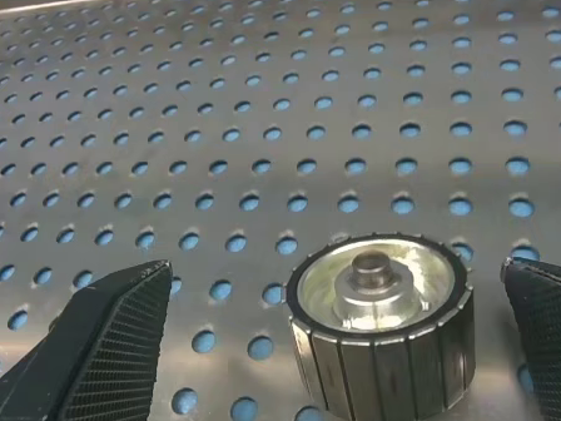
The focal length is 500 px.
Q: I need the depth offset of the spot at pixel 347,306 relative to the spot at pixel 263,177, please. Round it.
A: roughly -7 cm
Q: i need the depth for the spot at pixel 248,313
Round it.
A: roughly 13 cm
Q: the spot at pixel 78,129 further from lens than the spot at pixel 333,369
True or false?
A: true
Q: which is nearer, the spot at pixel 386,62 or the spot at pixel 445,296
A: the spot at pixel 445,296
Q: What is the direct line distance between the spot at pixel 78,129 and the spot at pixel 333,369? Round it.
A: roughly 17 cm
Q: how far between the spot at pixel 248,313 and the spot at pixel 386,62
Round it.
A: roughly 12 cm
